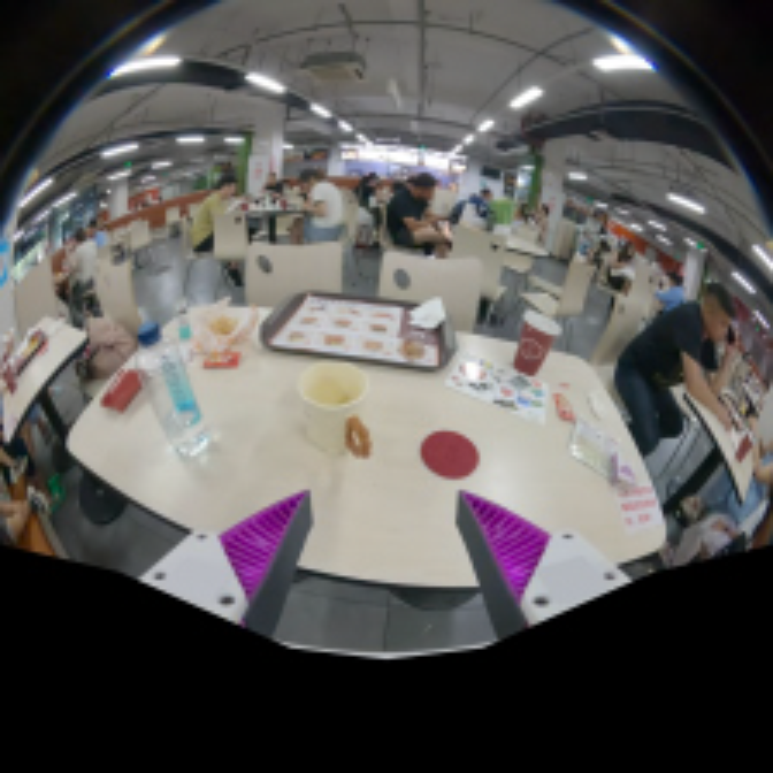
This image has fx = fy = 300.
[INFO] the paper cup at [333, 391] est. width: 0.063 m
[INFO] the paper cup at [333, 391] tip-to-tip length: 0.125 m
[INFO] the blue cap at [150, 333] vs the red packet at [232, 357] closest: the blue cap
